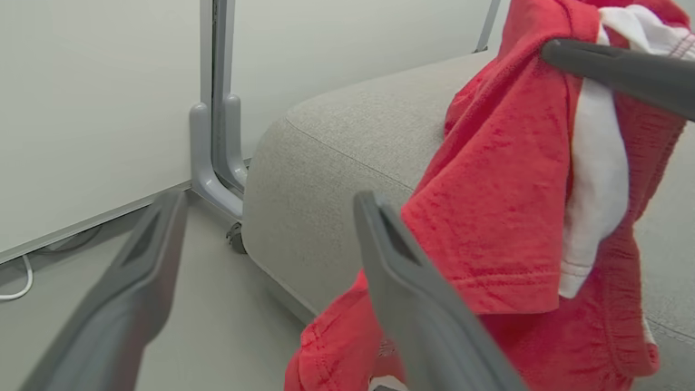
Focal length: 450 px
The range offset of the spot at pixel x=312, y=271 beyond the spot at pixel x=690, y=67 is 385 mm.
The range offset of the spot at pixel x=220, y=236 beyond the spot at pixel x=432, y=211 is 640 mm.
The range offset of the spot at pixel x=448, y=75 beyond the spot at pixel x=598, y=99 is 520 mm.
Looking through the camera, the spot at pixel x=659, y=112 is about 188 mm away.
